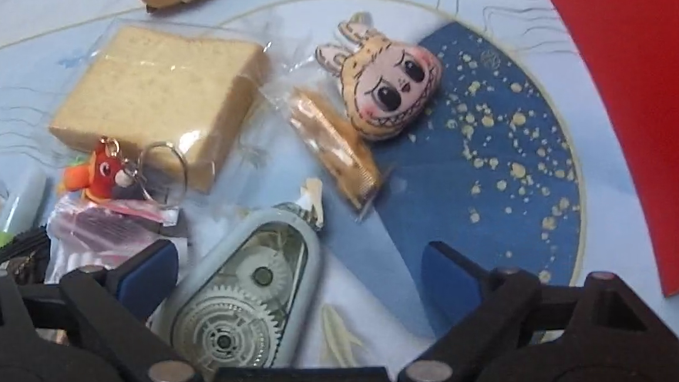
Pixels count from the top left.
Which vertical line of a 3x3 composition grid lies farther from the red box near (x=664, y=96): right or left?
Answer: Left
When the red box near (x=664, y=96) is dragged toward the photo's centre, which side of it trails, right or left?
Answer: Right
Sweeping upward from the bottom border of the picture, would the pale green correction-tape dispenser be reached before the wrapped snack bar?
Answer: Yes
